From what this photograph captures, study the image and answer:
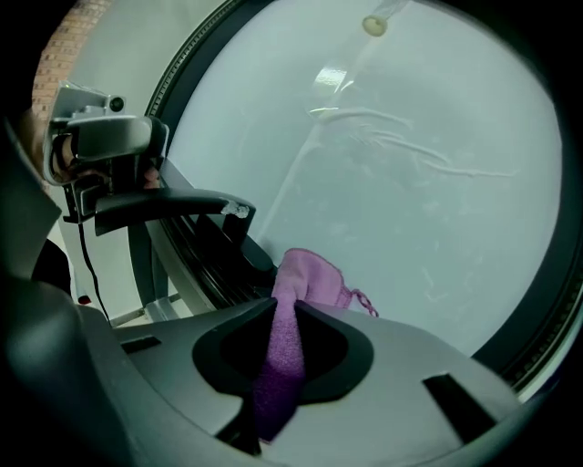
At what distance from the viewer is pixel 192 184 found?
0.771 ft

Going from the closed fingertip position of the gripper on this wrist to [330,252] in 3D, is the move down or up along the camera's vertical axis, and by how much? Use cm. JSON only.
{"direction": "up", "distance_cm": 3.2}

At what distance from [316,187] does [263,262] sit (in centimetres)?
9.4

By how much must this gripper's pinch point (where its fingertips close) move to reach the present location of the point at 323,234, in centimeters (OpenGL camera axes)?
(4.2, 5.1, -3.9)

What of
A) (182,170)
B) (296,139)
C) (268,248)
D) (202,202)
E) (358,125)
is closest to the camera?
(202,202)

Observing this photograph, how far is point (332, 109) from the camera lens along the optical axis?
12.0cm

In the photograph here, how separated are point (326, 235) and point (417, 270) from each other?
10.4cm

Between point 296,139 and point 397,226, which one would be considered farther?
point 296,139

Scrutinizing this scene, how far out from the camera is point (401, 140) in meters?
0.099

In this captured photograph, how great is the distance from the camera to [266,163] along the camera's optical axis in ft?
0.530

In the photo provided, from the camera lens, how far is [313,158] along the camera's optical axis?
0.452ft

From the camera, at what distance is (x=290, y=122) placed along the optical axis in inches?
5.57

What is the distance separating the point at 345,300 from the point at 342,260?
48mm

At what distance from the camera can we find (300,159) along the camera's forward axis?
0.144m

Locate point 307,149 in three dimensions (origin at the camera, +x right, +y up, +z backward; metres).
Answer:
(0.017, 0.093, -0.139)

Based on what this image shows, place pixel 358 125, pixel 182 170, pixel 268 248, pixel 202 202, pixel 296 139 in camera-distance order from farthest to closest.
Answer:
1. pixel 182 170
2. pixel 268 248
3. pixel 296 139
4. pixel 358 125
5. pixel 202 202

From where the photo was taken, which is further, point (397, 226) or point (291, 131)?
point (291, 131)

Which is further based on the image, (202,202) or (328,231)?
(328,231)

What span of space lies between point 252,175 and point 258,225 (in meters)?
0.068

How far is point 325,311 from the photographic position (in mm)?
86

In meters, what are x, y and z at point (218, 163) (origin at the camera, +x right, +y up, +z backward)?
(-0.121, 0.114, -0.198)

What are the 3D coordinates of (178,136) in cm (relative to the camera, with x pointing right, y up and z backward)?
(-29.9, 25.4, -25.5)

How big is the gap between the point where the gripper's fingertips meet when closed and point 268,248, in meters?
0.081

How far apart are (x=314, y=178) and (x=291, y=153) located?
0.137 feet

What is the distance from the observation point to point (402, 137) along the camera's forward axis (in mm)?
98

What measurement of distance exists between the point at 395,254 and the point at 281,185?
0.145m

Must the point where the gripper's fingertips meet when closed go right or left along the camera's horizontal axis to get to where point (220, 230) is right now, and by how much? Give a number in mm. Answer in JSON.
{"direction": "left", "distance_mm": 63}
